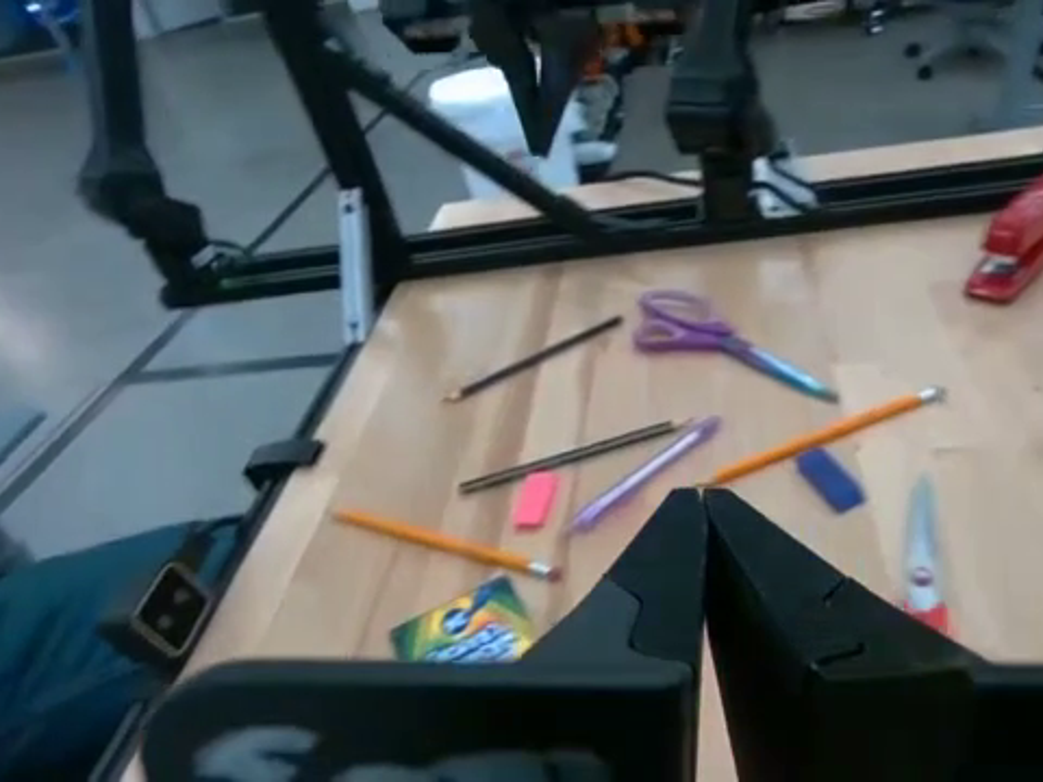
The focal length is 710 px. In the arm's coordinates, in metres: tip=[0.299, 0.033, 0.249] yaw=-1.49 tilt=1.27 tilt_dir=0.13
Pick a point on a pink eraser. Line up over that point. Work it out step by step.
Pink eraser: pixel (542, 481)
Spot straight below the gripper: below the image
Offset right in the image ≈ -0.117 m
Offset up in the image ≈ 0.269 m
Image right, in the arm's axes = (cos(yaw), sin(yaw)) = (cos(-1.49), sin(-1.49)) = (0.081, -0.997)
Image up, in the arm's axes = (-sin(yaw), cos(yaw)) = (0.997, 0.081)
Move = offset right · image right + offset up · image up = -0.117 · (0.081, -0.997) + 0.269 · (0.997, 0.081) = (0.259, 0.138) m
Target = tip + move = (0.299, 0.033) + (0.259, 0.138) = (0.558, 0.171) m
Distance to move = √(0.259² + 0.138²) = 0.293 m
Lined up already (within 0.02 m)? 0.293 ≥ 0.02, so no
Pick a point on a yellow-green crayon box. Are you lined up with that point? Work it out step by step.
Yellow-green crayon box: pixel (474, 631)
Spot straight below the gripper: below the image
Offset right in the image ≈ -0.137 m
Offset up in the image ≈ 0.143 m
Image right, in the arm's axes = (cos(yaw), sin(yaw)) = (cos(-1.49), sin(-1.49)) = (0.081, -0.997)
Image up, in the arm's axes = (-sin(yaw), cos(yaw)) = (0.997, 0.081)
Move = offset right · image right + offset up · image up = -0.137 · (0.081, -0.997) + 0.143 · (0.997, 0.081) = (0.131, 0.148) m
Target = tip + move = (0.299, 0.033) + (0.131, 0.148) = (0.430, 0.181) m
Distance to move = √(0.131² + 0.148²) = 0.198 m
Lined up (within 0.02 m)? 0.198 ≥ 0.02, so no
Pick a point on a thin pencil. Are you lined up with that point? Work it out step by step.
Thin pencil: pixel (400, 531)
Spot straight below the gripper: below the image
Offset right in the image ≈ -0.210 m
Offset up in the image ≈ 0.238 m
Image right, in the arm's axes = (cos(yaw), sin(yaw)) = (cos(-1.49), sin(-1.49)) = (0.081, -0.997)
Image up, in the arm's axes = (-sin(yaw), cos(yaw)) = (0.997, 0.081)
Move = offset right · image right + offset up · image up = -0.210 · (0.081, -0.997) + 0.238 · (0.997, 0.081) = (0.220, 0.229) m
Target = tip + move = (0.299, 0.033) + (0.220, 0.229) = (0.519, 0.262) m
Distance to move = √(0.220² + 0.229²) = 0.318 m
Lined up (within 0.02 m)? 0.318 ≥ 0.02, so no
